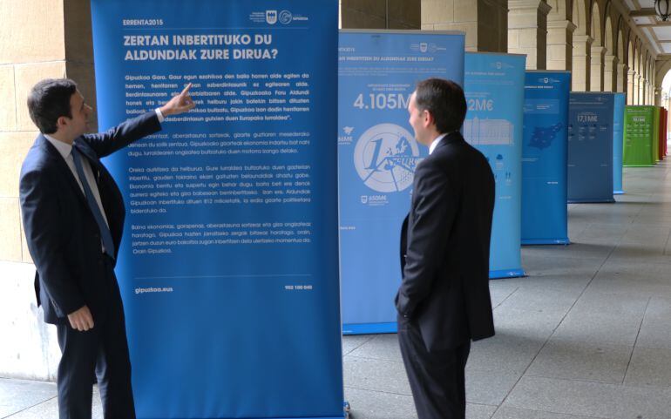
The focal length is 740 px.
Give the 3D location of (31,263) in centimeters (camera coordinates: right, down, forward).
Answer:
(-187, 33, 454)

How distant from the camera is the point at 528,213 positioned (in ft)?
32.0

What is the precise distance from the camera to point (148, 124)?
337 centimetres

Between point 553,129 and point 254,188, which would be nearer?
point 254,188

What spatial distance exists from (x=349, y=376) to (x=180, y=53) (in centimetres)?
230

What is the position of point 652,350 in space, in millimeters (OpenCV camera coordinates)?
(2226, 992, 5180)

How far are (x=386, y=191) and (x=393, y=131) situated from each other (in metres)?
0.45

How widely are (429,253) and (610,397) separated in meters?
2.29

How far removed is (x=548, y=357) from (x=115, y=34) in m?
3.48

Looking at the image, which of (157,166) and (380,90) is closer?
(157,166)

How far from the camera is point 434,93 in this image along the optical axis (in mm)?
2635

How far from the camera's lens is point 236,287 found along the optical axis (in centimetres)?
369

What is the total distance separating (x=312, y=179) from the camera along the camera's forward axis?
12.0 feet

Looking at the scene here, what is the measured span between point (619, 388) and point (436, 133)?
257 centimetres

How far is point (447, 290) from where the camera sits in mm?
2641

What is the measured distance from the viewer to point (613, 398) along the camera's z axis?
4234 millimetres

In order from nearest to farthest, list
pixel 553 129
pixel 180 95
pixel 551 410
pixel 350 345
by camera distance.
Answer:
pixel 180 95, pixel 551 410, pixel 350 345, pixel 553 129

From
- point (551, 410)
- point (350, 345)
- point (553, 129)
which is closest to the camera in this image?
point (551, 410)

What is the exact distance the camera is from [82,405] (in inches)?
123

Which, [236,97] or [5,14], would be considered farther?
[5,14]

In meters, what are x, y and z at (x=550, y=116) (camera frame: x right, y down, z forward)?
(2.75, -1.20, 9.45)

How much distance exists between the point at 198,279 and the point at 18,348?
1732 millimetres

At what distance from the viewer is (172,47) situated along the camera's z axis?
355 centimetres
